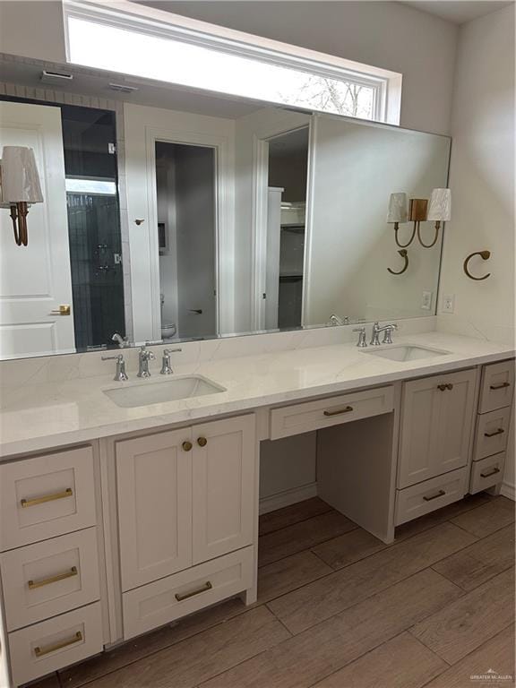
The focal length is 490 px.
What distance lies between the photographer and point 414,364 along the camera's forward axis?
2.22 metres

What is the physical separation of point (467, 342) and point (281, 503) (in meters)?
1.35

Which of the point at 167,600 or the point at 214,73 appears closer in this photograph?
the point at 167,600

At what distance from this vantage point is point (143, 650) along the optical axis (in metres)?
1.71

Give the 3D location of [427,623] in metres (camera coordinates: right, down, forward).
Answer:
(0.64, 1.06, 1.86)

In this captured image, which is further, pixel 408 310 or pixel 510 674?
pixel 408 310

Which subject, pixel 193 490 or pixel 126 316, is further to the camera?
pixel 126 316

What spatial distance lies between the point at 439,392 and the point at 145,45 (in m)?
1.99

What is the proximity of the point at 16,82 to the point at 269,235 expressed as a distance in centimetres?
115

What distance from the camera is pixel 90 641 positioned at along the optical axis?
1.58 meters

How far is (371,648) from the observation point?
1741 mm

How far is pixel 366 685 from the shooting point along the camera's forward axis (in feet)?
5.21

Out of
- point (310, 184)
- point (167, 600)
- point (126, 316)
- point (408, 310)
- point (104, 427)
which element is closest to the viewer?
point (104, 427)

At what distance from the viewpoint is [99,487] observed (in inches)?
59.2

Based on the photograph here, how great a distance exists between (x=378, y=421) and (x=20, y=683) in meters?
1.64

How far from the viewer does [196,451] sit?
65.0 inches

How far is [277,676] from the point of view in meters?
1.62

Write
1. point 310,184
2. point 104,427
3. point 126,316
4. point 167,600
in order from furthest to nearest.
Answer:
1. point 310,184
2. point 126,316
3. point 167,600
4. point 104,427

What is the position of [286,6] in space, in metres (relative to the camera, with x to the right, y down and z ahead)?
(0.13, -1.50, 2.19)

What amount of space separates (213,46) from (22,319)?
4.70 feet

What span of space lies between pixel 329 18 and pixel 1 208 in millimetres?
1726

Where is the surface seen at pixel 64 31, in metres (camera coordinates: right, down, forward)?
(-0.69, -1.11, 1.75)

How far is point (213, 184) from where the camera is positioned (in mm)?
2123
